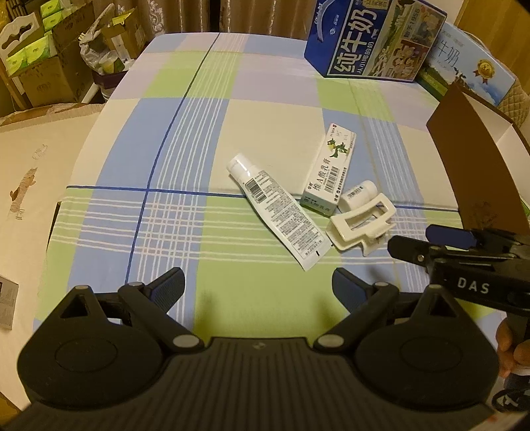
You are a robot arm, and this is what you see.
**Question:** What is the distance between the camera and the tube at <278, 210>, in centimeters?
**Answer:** 25.6 cm.

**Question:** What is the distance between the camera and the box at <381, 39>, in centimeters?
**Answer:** 34.6 cm.

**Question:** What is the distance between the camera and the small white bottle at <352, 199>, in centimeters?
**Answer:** 26.0 cm.

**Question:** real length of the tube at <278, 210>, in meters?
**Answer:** 0.140 m.

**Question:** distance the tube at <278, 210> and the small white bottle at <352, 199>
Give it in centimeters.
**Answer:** 8.3 cm.

